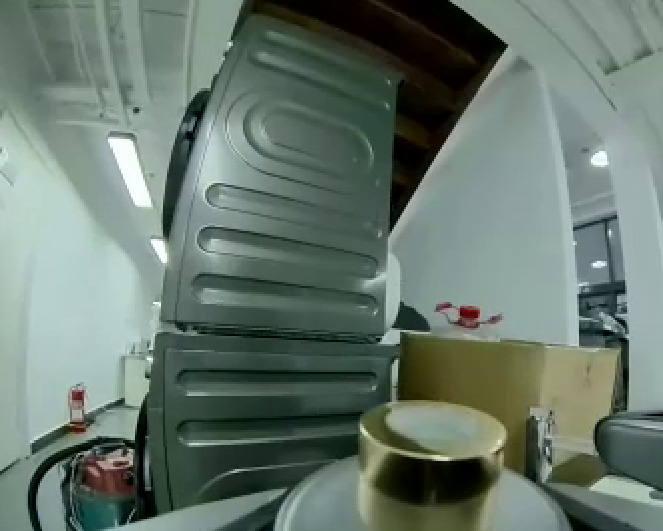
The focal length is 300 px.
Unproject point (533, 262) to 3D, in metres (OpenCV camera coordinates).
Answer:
(0.844, -0.051, 1.122)

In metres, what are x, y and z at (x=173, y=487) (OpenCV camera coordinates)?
(-0.316, 0.378, 0.456)

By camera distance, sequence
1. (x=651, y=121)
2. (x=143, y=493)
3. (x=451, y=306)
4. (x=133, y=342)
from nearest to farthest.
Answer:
(x=143, y=493), (x=451, y=306), (x=651, y=121), (x=133, y=342)

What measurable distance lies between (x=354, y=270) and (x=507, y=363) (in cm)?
41.5

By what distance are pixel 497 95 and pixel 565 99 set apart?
41.8 centimetres

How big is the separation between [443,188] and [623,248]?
1197 mm

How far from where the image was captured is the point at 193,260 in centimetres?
58.4

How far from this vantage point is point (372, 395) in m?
0.640

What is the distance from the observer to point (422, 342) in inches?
34.87

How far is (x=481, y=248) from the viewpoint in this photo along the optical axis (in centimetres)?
143.0

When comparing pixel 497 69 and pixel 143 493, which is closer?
pixel 143 493

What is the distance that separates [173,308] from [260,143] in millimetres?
382

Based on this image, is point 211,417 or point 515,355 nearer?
point 211,417

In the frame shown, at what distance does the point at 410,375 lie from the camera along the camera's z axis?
2.989ft

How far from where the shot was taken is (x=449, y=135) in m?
1.844

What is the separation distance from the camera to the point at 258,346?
585mm

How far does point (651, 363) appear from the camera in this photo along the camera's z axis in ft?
3.288

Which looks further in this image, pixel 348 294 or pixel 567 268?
pixel 567 268

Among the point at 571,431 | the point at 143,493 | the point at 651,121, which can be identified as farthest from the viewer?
the point at 651,121

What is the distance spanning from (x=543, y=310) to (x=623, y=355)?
917mm

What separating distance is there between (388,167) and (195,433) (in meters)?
0.746

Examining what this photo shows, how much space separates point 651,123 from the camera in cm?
145.5

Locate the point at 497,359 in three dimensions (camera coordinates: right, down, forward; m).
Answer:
(0.384, 0.209, 0.612)
